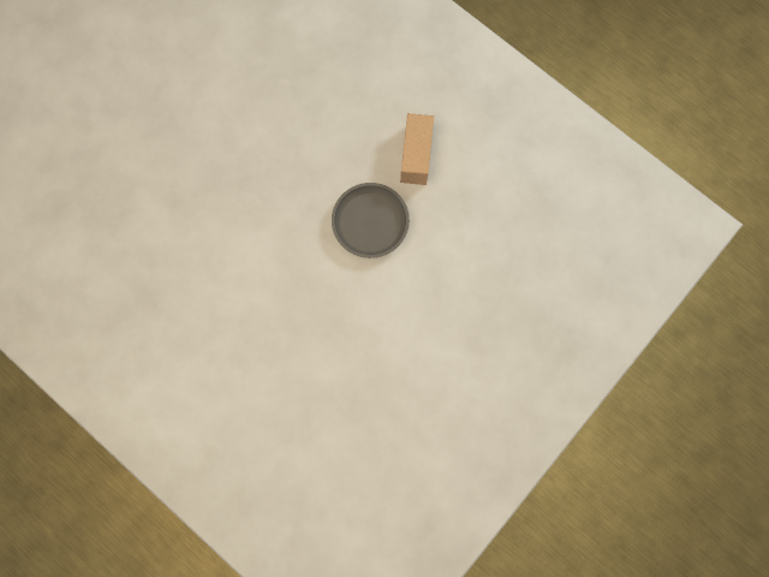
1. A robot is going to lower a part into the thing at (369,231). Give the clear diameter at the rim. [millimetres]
~77mm.
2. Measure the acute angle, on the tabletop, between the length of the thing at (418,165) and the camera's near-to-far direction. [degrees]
~6°.
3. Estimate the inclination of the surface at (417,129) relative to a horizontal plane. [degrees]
~0°.
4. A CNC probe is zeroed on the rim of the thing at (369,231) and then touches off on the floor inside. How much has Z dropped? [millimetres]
~10mm.
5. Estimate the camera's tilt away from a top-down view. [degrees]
~10°.
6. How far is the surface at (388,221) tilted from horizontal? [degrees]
~0°.
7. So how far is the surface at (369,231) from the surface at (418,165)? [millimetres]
~88mm.
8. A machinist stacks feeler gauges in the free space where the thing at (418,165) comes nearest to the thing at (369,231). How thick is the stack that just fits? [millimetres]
~14mm.
